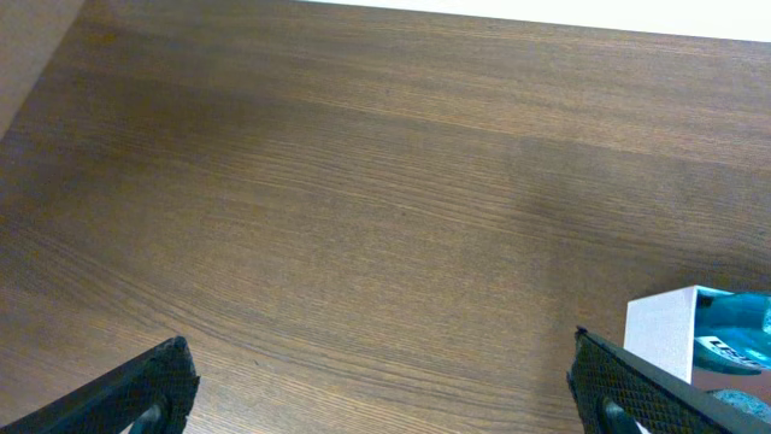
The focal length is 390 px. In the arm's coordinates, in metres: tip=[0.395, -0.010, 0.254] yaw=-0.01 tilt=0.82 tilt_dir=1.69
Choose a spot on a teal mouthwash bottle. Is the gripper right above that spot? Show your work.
Teal mouthwash bottle: at (731, 338)
Where the gripper would land: (425, 360)
Gap right in the picture ≈ 0.177 m
Gap up in the picture ≈ 0.013 m
Picture right, in the arm's axes = (cos(yaw), sin(yaw)) = (cos(-0.01), sin(-0.01)) = (1.000, -0.010)
Picture up, in the arm's axes = (-sin(yaw), cos(yaw)) = (0.010, 1.000)
Move = gap right × picture right + gap up × picture up = 0.177 × (1.000, -0.010) + 0.013 × (0.010, 1.000) = (0.177, 0.011) m
Goal = tip + move = (0.395, -0.010) + (0.177, 0.011) = (0.572, 0.001) m
Length of the move = √(0.177² + 0.011²) = 0.177 m
Lined up (within 0.02 m)? 0.177 ≥ 0.02, so no
